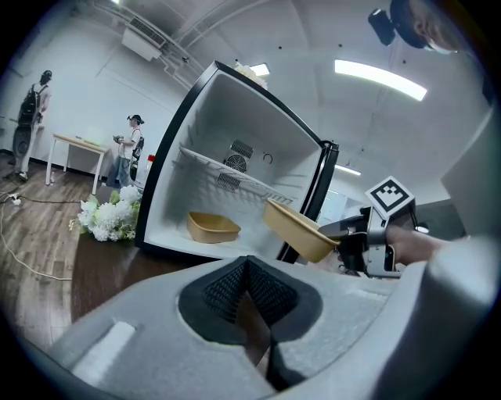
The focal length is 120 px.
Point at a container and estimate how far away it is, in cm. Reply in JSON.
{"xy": [199, 228], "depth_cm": 28.3}
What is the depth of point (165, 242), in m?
0.230
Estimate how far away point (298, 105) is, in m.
2.723
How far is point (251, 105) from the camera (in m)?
0.276
